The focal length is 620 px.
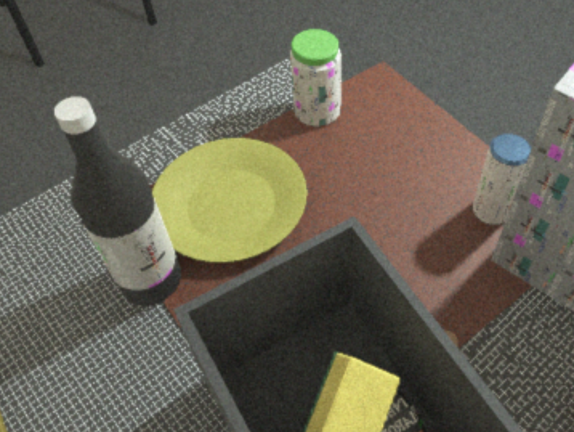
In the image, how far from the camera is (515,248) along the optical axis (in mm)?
747

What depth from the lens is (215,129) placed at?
0.973 m

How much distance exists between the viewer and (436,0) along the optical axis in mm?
2161

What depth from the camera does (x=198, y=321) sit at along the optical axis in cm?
62.2

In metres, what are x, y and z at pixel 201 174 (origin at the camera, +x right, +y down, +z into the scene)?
(-0.121, -0.060, 0.909)

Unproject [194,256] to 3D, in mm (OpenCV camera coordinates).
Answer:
(-115, 50, 810)

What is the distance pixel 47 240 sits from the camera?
87.2 centimetres

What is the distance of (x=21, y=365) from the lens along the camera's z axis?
0.772m

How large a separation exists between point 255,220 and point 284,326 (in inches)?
7.12

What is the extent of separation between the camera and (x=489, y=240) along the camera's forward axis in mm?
819

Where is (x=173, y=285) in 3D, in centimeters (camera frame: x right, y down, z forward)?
(-13.8, 8.4, 80.1)

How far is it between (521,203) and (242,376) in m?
0.375

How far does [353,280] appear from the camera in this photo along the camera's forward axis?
0.720m

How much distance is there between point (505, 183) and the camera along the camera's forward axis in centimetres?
75.5
